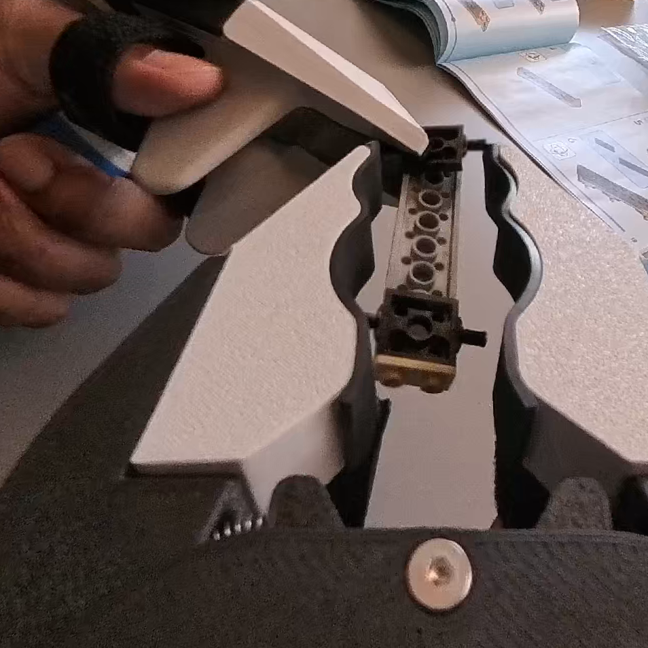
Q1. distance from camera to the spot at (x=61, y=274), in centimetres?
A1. approx. 19.1 centimetres

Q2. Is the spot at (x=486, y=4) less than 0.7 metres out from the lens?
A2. yes

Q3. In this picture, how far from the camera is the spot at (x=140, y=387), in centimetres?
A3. approx. 8.1 centimetres

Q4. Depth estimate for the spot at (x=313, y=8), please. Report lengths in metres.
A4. approx. 0.389 metres

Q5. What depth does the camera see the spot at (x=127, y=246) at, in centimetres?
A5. approx. 19.6 centimetres

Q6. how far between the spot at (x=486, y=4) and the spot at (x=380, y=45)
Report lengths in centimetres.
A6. approx. 8.1 centimetres

